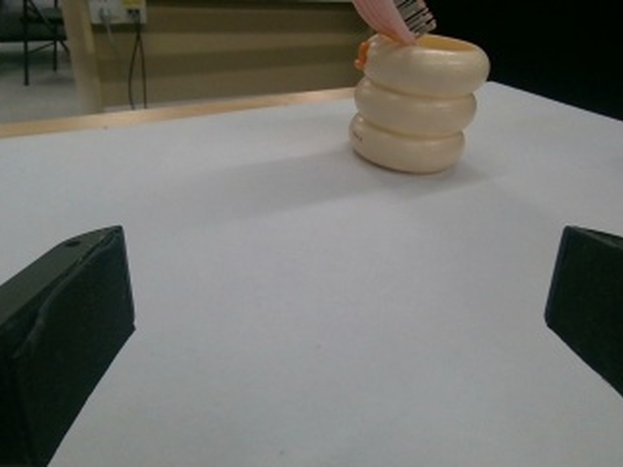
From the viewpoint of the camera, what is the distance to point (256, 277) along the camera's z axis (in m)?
0.23

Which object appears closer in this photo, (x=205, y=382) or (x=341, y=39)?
(x=205, y=382)

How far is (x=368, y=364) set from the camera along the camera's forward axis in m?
0.19

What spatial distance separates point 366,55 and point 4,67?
142.18 inches

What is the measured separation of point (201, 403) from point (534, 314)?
179 millimetres

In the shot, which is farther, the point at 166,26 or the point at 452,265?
the point at 166,26

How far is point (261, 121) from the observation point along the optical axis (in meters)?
0.44

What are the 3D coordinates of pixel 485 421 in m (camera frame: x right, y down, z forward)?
(0.071, 0.077, 0.174)

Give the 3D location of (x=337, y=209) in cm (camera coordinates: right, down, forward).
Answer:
(1.8, -1.8, 30.7)

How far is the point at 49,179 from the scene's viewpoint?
30.0 cm

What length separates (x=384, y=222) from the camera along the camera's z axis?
0.978 ft

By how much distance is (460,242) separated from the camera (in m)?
0.29

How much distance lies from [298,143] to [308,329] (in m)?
0.24

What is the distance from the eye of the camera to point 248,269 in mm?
239

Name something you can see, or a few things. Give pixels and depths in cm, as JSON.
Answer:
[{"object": "holder", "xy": [417, 104], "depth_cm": 33.2}]

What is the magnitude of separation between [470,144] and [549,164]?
7.6 cm

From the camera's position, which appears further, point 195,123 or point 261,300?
point 195,123

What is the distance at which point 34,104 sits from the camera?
237.1cm
